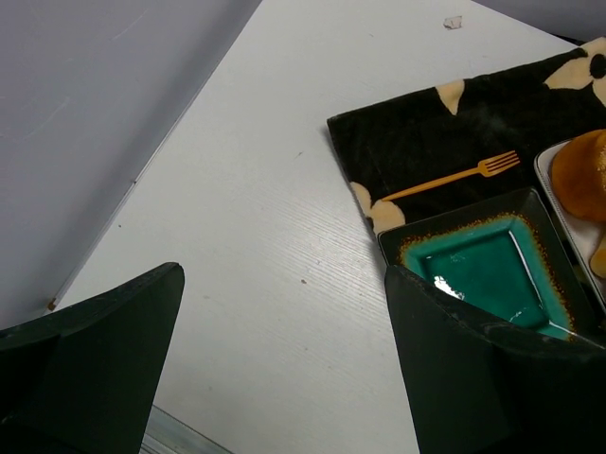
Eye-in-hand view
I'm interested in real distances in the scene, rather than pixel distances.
straight-line distance the point at (149, 238) to the point at (120, 347) = 40.2 centimeters.
the point at (482, 288) z-depth = 44.1 centimeters.
the point at (443, 335) depth (from camera) = 9.3 centimeters.
spatial distance the point at (362, 246) to the point at (317, 316) = 10.3 centimeters.
camera depth of the point at (149, 238) = 47.6 centimeters.
the point at (151, 333) depth value = 11.9 centimeters.
distance from camera to the point at (317, 316) = 45.1 centimeters.
